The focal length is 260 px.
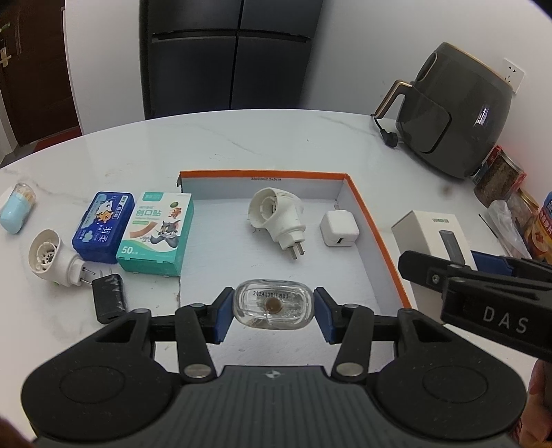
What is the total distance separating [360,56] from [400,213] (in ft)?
3.04

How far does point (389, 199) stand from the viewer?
42.1 cm

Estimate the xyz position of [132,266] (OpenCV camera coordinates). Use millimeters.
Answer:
(-156, 33, 248)

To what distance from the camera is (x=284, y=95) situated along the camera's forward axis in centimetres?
130.7

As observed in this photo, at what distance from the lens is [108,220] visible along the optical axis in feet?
0.84

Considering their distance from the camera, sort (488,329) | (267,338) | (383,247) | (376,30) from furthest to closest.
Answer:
(376,30), (383,247), (267,338), (488,329)

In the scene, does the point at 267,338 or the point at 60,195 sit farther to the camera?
the point at 60,195

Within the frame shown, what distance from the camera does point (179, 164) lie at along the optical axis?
0.38 metres

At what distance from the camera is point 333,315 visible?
0.11 meters

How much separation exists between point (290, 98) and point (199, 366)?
59.92 inches

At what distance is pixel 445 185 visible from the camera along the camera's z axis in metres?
0.51

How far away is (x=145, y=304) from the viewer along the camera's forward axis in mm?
241

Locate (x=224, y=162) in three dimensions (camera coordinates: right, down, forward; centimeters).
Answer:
(-8.3, -12.0, 40.3)

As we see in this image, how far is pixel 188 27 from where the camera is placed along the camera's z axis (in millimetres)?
822

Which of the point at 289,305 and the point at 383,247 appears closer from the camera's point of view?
the point at 289,305

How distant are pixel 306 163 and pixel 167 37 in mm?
1016

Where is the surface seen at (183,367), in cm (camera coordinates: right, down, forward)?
(-2.6, 3.6, 6.2)

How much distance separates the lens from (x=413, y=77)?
2.342 ft

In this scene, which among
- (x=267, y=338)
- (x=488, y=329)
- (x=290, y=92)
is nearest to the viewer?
(x=488, y=329)

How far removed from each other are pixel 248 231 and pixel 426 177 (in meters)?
0.43

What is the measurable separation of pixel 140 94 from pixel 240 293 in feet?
4.10

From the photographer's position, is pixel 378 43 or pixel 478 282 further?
pixel 378 43

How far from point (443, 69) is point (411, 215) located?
51.3 cm
